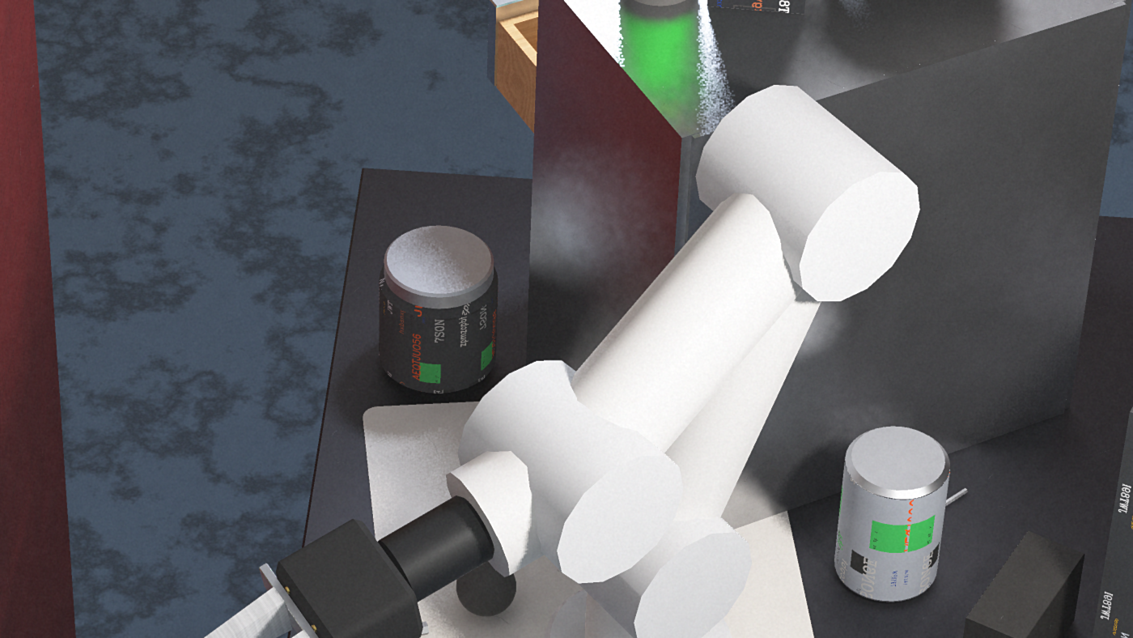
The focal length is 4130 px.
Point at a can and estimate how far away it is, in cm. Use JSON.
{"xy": [891, 513], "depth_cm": 288.7}
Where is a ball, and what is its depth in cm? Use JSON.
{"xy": [485, 591], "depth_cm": 289.7}
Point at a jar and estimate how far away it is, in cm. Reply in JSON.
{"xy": [438, 309], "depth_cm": 304.3}
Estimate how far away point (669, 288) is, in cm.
264.4
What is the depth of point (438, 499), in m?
3.014
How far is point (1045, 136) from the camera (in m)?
2.897
